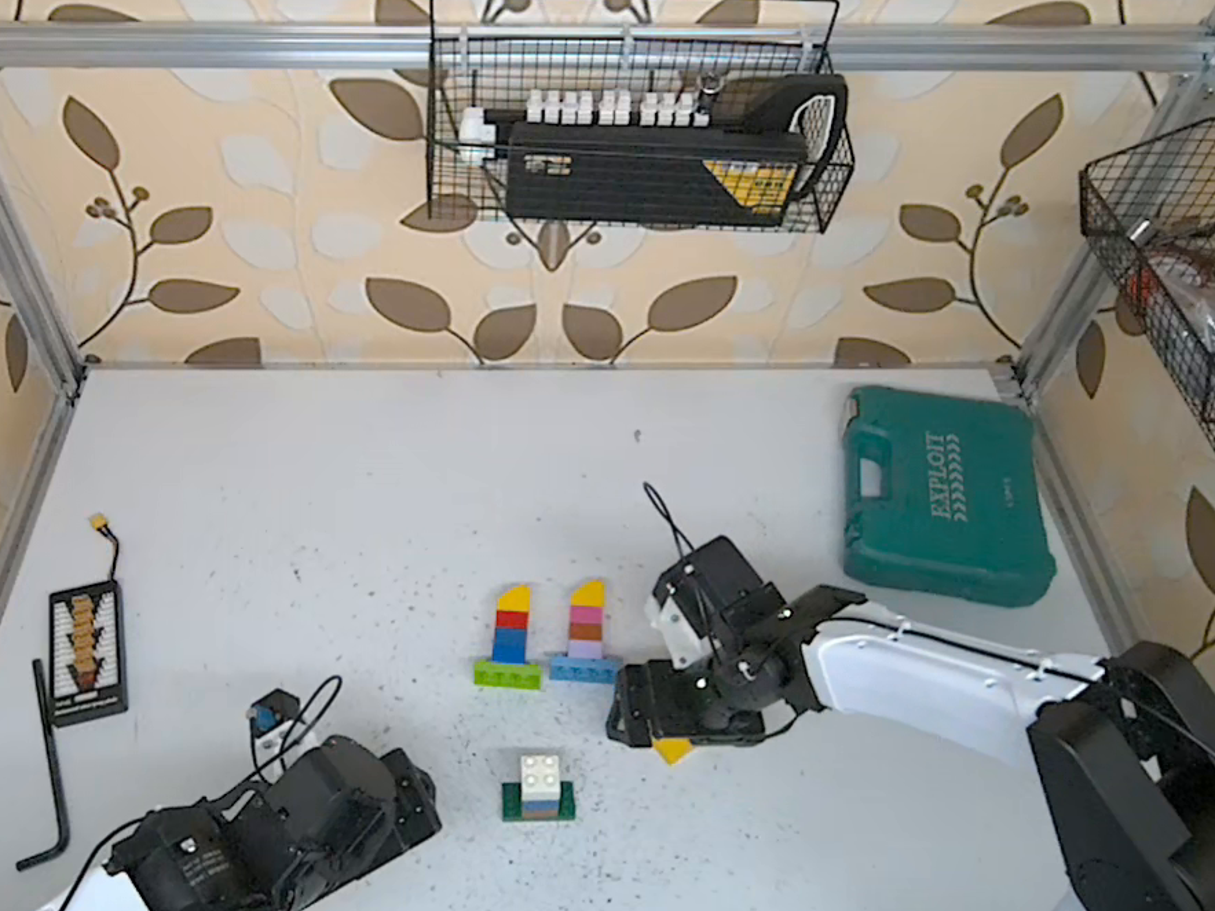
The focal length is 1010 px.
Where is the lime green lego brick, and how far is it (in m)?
(486, 674), 0.957 m
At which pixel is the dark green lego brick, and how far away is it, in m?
(567, 808), 0.884 m
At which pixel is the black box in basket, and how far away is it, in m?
(740, 163), 0.843 m
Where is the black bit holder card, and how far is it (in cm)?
(85, 628), 99.1 cm
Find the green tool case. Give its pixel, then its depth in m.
(943, 493), 1.040 m
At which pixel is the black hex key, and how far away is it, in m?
(46, 719), 0.941 m
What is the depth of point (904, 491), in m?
1.05
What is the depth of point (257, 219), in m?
1.10
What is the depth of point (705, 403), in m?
1.21
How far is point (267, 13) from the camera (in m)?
0.93
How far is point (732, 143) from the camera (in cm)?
84.5
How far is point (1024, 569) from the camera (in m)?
1.00
